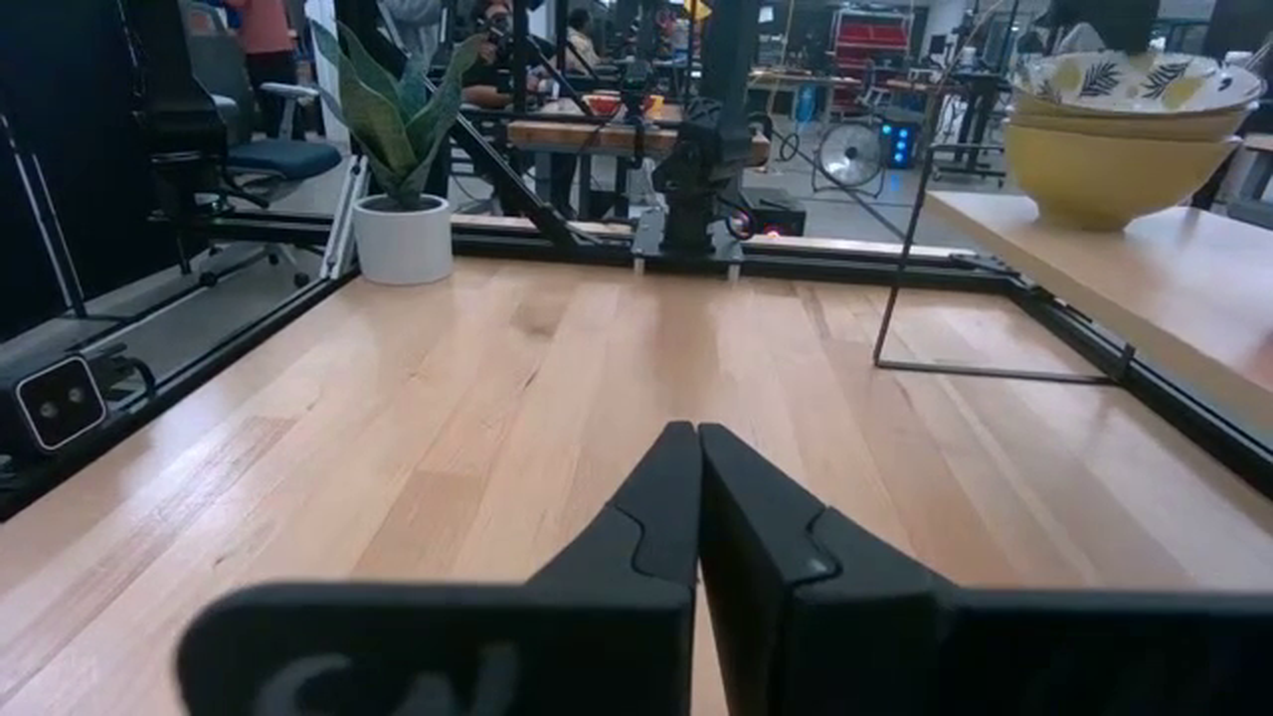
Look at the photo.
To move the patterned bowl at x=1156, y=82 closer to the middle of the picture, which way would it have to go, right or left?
left
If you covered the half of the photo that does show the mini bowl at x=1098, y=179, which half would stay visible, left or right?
left
